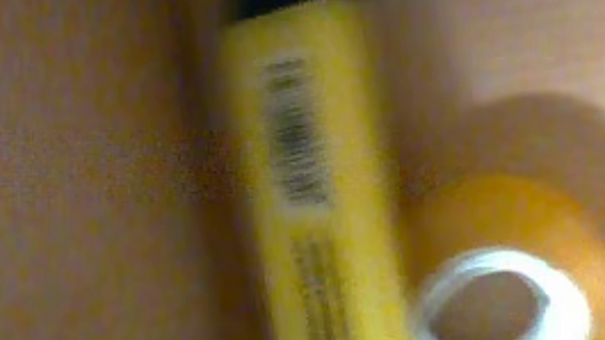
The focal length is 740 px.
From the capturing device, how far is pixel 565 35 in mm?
141

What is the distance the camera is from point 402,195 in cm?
15.6

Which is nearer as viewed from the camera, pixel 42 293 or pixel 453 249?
pixel 42 293

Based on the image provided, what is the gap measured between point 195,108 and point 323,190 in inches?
1.61

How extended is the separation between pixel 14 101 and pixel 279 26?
4.0 centimetres

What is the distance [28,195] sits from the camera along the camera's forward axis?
10.4 cm

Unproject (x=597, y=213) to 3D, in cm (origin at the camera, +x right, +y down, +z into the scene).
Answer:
(6.2, 0.9, 14.8)

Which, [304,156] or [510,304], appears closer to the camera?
[304,156]

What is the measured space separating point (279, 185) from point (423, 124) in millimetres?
40

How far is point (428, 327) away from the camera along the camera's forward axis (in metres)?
0.156

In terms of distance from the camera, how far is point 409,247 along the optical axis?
0.151m

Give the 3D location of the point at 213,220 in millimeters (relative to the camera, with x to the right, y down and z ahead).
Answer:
(-16, 10, 151)

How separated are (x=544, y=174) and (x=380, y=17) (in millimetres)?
47

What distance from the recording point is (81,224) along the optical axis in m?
0.114

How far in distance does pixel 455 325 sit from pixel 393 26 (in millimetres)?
65

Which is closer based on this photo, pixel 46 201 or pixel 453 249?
pixel 46 201

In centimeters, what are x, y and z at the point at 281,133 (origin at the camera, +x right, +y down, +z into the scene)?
(-0.3, -0.6, 12.4)

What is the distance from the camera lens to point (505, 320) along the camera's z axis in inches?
6.15

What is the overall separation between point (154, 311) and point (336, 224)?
0.033 meters

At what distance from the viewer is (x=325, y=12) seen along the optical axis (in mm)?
121

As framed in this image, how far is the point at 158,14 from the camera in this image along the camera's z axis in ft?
0.473

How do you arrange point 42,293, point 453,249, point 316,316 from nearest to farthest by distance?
point 42,293 → point 316,316 → point 453,249

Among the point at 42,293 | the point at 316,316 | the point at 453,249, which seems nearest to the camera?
the point at 42,293
